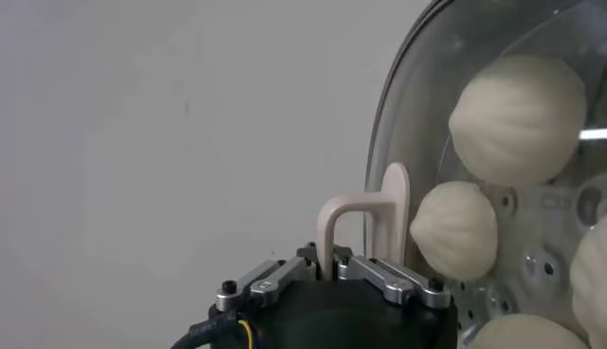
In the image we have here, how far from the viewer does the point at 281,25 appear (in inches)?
19.15

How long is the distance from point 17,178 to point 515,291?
24.78 inches

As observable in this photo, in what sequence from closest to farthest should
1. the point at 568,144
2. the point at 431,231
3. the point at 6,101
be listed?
the point at 568,144 → the point at 431,231 → the point at 6,101

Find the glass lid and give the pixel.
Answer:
[408, 114]

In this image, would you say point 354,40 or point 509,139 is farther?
point 354,40

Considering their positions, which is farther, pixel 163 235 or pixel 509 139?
pixel 163 235

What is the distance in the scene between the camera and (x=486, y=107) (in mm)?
162

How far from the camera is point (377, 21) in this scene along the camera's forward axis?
0.499 meters

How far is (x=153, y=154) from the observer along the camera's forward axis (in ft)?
1.564

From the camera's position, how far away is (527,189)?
0.656 feet

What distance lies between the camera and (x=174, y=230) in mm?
482

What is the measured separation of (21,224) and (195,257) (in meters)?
0.262

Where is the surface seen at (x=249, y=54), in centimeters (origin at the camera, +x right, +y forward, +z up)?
(-8.3, 48.4, 19.4)

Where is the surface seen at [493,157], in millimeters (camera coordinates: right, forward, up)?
(103, 168, 12)

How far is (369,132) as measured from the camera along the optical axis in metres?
0.505

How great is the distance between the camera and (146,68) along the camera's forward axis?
47.2 cm

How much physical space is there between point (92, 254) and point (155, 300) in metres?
0.117

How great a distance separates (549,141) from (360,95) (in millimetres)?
372
